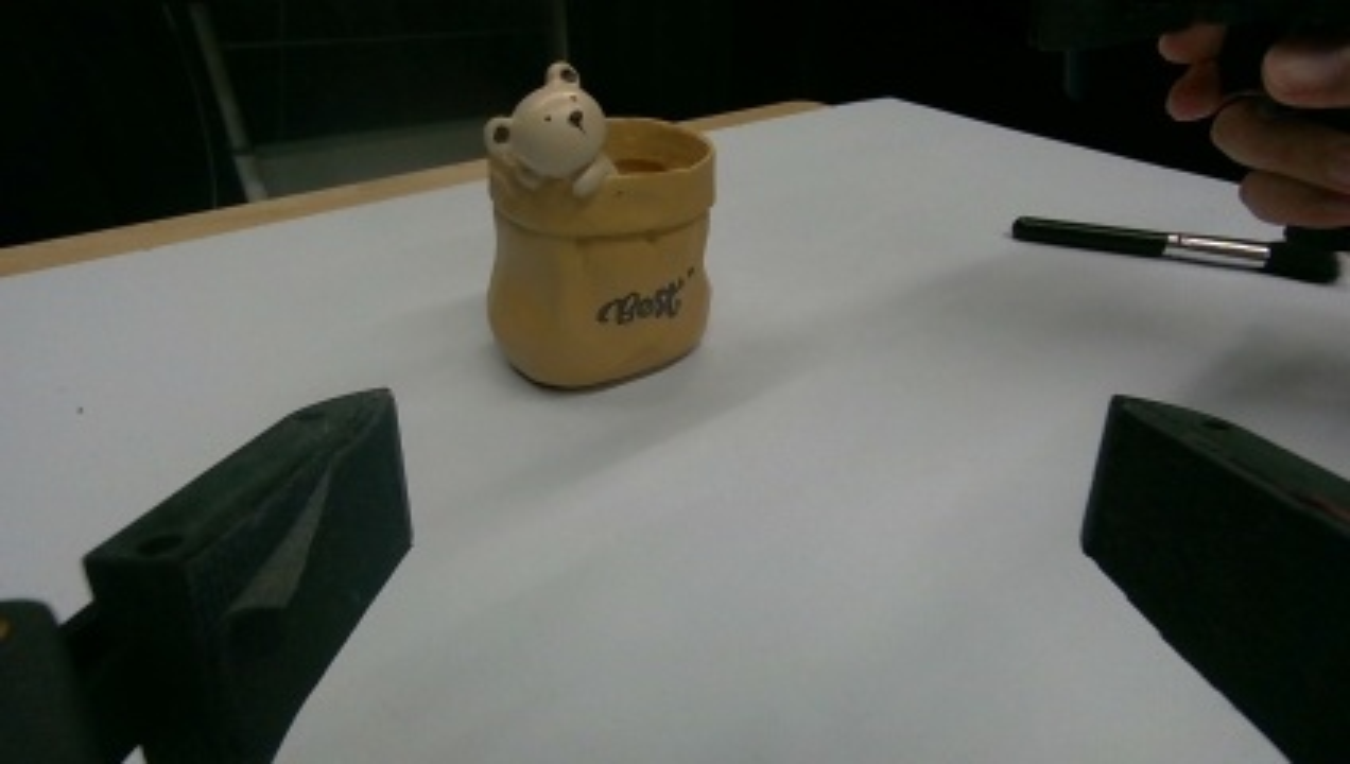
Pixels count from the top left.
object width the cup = 7.2 centimeters.
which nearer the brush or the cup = The cup.
